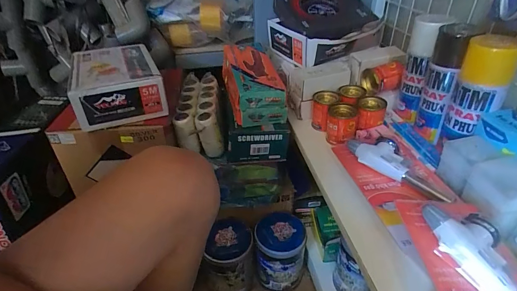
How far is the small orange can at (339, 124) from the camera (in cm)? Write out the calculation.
Opposite edges: (341, 103), (341, 144)
Physical size ~ 8.0 cm
Size in pixels = 144 - 103 = 41 px
Focal length ~ 300 px
Depth = focal length * physical size / size in pixels = 300 * 8.0 / 41 = 58.5 cm
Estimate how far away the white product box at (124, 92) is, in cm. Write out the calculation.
Opposite edges: (67, 94), (162, 75)
Physical size ~ 19.5 cm
Size in pixels = sqrt((162 - 67)**2 + (94 - 75)**2) = 97 px
Depth = focal length * physical size / size in pixels = 300 * 19.5 / 97 = 60.3 cm
